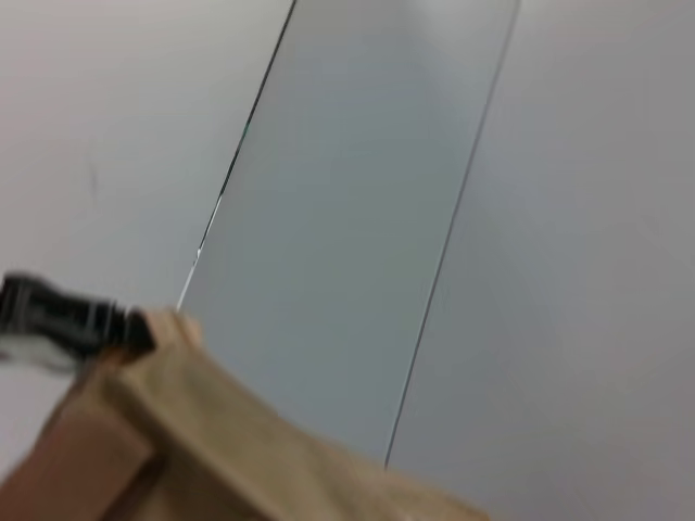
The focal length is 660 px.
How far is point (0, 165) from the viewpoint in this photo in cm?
65.9
